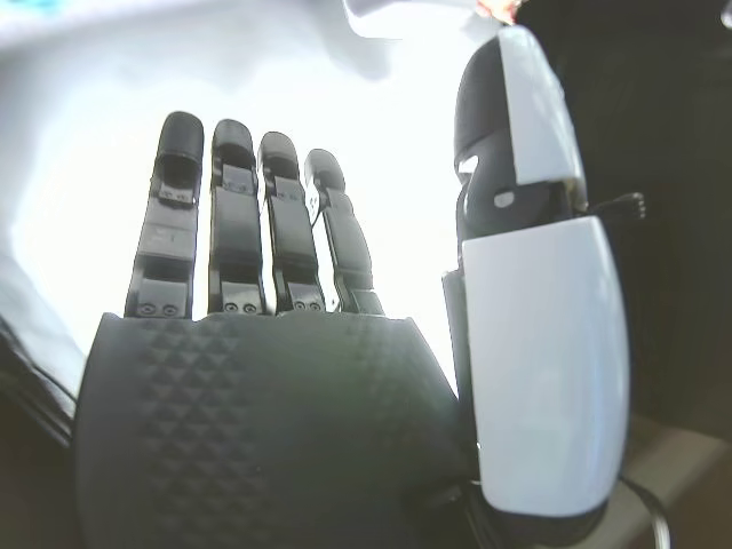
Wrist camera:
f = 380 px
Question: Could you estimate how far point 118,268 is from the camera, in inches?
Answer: Point 118,268 sits about 18.2 inches away.

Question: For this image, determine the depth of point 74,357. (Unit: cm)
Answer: I'd say 46.7 centimeters.

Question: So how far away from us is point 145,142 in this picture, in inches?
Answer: 17.7 inches or so.

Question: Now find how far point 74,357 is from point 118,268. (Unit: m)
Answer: The distance is about 0.126 meters.

